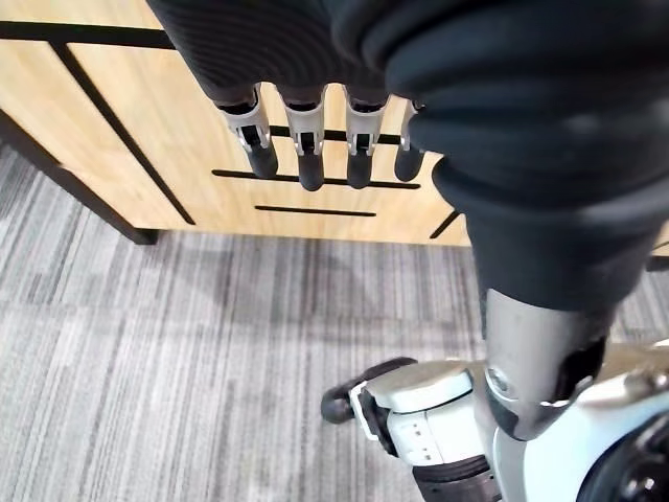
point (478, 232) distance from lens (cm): 7.0
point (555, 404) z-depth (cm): 9.6
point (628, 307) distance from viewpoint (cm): 69.2
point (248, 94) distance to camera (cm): 10.3
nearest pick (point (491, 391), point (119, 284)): point (491, 391)
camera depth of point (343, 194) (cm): 47.4
